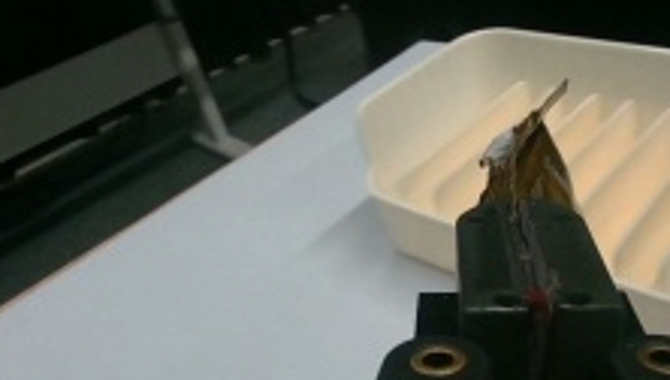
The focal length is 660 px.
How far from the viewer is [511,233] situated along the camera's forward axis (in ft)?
0.32

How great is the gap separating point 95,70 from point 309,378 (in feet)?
5.34

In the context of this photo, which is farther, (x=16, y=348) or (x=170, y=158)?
(x=170, y=158)

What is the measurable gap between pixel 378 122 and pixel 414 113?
0.097 feet

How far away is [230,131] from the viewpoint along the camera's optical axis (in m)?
2.14

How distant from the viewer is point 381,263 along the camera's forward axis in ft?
1.32

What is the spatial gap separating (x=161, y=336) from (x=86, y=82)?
1534 mm

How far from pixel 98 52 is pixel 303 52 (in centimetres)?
90.8

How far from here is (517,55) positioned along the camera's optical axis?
0.41m

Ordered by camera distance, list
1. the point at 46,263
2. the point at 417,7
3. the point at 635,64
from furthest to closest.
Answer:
the point at 46,263, the point at 417,7, the point at 635,64

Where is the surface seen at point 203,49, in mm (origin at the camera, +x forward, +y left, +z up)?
(2529, 458, 503)

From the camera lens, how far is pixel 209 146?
2056mm

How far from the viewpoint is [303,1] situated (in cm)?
272.5

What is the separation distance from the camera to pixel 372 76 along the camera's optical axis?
643 millimetres

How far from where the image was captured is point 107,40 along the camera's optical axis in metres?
1.92

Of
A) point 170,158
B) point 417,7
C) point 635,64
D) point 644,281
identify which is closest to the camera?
point 644,281

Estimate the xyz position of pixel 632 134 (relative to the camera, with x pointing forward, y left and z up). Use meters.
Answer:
(0.363, -0.173, 0.034)

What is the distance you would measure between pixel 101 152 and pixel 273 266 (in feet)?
6.42

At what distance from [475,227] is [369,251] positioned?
317mm

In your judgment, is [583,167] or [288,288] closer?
[583,167]

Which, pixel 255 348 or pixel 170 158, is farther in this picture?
pixel 170 158

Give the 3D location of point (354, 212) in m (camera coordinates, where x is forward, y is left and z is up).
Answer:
(0.457, -0.015, -0.016)

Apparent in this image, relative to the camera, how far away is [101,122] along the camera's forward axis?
2329 millimetres
